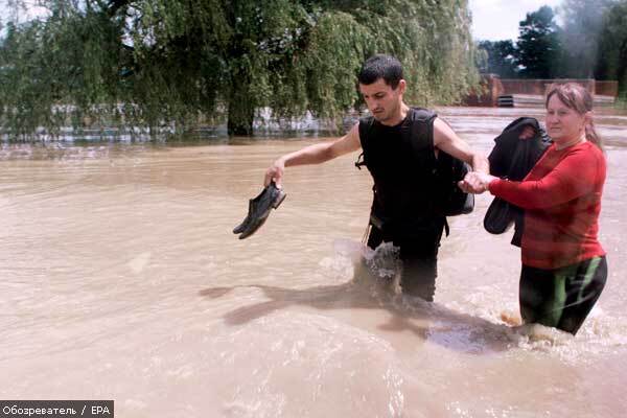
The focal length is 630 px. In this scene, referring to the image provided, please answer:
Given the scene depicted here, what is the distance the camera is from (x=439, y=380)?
109 inches

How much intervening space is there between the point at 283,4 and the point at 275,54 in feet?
4.29

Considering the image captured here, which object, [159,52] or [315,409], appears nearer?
[315,409]

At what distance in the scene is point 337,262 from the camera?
474 cm

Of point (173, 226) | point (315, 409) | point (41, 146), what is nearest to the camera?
point (315, 409)

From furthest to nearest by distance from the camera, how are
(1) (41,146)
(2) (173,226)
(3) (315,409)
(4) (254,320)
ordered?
(1) (41,146), (2) (173,226), (4) (254,320), (3) (315,409)

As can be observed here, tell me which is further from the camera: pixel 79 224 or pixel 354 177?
pixel 354 177

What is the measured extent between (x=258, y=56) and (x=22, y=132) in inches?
215

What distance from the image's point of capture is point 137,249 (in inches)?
202

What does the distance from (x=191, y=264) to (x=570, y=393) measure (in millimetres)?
2866

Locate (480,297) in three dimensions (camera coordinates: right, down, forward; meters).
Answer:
(1.10, 0.58, 4.16)

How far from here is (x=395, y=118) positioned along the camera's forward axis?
3.23m

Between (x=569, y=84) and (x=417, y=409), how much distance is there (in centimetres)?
154

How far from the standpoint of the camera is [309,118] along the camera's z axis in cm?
1889

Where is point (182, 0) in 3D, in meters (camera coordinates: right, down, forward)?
(-2.78, -4.41, 13.41)

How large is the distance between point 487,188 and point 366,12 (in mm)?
13378

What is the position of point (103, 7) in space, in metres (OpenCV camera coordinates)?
(-4.57, -4.39, 13.82)

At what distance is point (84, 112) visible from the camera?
14055 mm

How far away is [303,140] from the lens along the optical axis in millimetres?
15344

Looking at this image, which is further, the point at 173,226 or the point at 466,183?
the point at 173,226

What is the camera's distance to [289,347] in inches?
116

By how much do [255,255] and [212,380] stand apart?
2336 millimetres

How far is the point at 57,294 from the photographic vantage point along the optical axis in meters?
3.98
